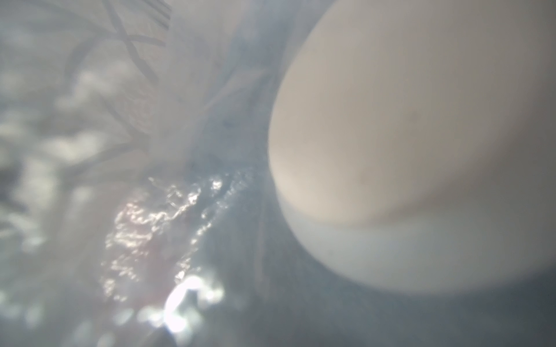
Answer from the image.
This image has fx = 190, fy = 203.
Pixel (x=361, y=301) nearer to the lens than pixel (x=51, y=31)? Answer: Yes
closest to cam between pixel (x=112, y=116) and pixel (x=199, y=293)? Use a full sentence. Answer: Of pixel (x=112, y=116) and pixel (x=199, y=293), the lower depth value goes to pixel (x=199, y=293).
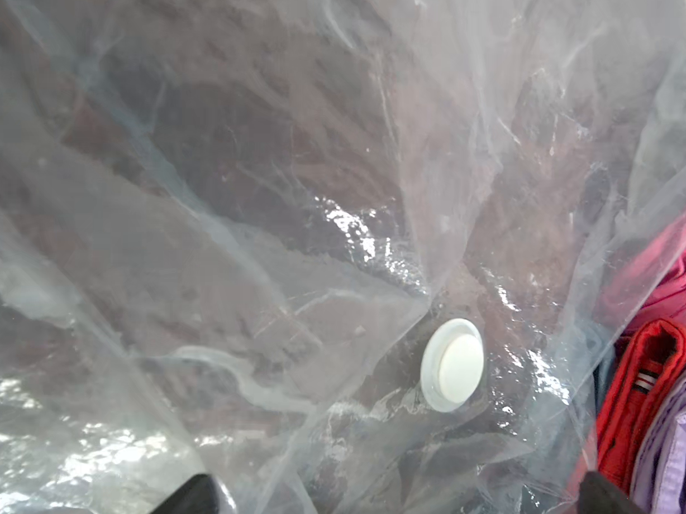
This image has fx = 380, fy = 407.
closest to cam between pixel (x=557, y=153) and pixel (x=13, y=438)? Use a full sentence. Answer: Of pixel (x=557, y=153) and pixel (x=13, y=438), the lower depth value goes to pixel (x=13, y=438).
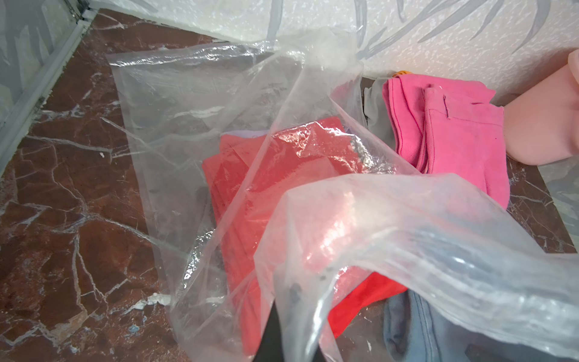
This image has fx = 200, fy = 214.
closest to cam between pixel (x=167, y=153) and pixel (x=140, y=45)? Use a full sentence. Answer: Of pixel (x=167, y=153) and pixel (x=140, y=45), the lower depth value goes to pixel (x=167, y=153).
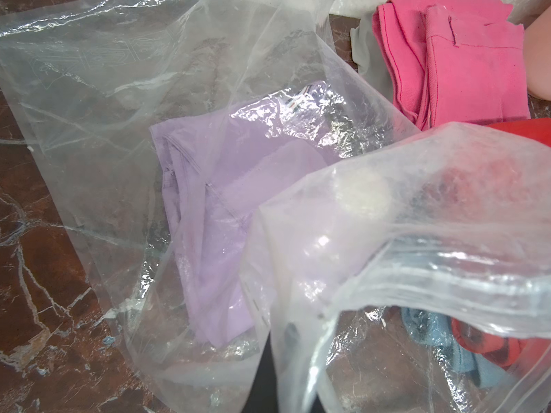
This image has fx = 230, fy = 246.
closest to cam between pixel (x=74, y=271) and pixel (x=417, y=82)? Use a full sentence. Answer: Of pixel (x=74, y=271) and pixel (x=417, y=82), the lower depth value goes to pixel (x=74, y=271).
